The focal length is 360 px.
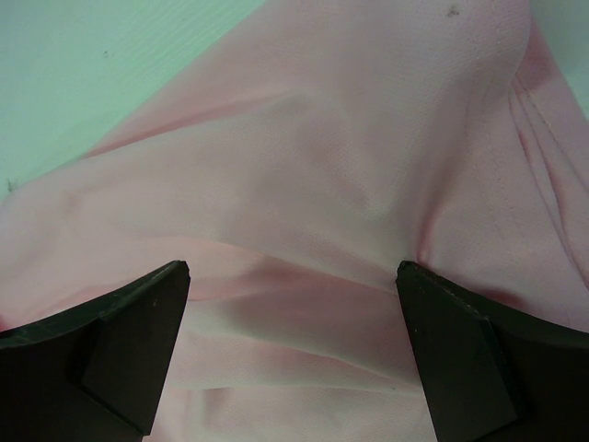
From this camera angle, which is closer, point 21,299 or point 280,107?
point 280,107

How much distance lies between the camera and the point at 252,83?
16.4 centimetres

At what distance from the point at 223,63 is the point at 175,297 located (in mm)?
110

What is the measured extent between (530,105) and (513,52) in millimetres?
19

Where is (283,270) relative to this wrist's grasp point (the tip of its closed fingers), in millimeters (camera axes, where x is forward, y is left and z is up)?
(15, 3, -2)

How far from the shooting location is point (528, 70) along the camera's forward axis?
122 millimetres

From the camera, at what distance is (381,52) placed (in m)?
0.134

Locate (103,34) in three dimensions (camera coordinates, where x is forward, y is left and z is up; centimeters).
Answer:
(22.7, 11.9, 11.7)

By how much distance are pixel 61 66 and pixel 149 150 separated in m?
0.126

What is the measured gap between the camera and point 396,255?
0.141m

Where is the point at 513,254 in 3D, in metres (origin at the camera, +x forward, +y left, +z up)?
(0.123, -0.076, -0.012)

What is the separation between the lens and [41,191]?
0.234 metres

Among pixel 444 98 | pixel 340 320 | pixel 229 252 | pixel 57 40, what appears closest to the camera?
pixel 444 98

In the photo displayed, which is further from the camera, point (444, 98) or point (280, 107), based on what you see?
point (280, 107)

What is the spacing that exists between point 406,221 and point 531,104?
0.188ft

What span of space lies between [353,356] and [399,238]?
5.2cm

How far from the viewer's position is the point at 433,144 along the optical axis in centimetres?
12.8

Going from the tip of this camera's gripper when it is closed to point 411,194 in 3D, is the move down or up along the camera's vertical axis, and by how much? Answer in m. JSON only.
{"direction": "up", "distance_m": 0.030}

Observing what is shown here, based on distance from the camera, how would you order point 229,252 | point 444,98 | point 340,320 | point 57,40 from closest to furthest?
point 444,98 < point 340,320 < point 229,252 < point 57,40

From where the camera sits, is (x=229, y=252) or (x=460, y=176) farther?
(x=229, y=252)

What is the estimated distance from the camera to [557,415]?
61 mm

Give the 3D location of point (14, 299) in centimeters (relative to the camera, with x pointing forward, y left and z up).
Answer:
(26.7, 20.6, -6.0)

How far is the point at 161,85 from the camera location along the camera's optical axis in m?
0.207

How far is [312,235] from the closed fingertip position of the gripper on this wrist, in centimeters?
1.7

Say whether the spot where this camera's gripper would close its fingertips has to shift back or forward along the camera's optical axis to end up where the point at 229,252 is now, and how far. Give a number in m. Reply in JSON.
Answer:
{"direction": "forward", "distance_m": 0.026}

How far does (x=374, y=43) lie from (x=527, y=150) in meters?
0.067

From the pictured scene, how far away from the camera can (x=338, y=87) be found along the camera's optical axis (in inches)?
5.72
